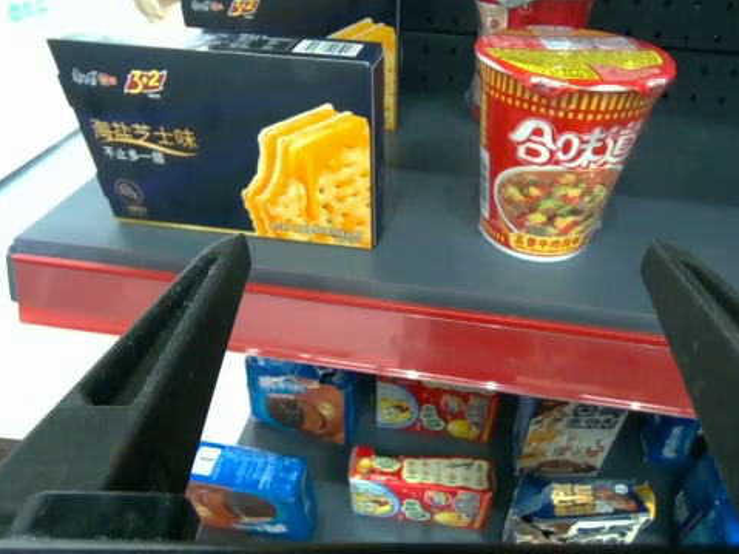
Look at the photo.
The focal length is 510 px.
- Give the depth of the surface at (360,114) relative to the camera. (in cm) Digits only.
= 29.5
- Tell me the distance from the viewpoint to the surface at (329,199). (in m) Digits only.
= 0.331
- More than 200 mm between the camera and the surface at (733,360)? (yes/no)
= No
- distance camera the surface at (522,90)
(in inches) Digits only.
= 10.3
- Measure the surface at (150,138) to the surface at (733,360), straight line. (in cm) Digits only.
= 34.9
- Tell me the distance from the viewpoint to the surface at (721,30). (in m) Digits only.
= 0.488
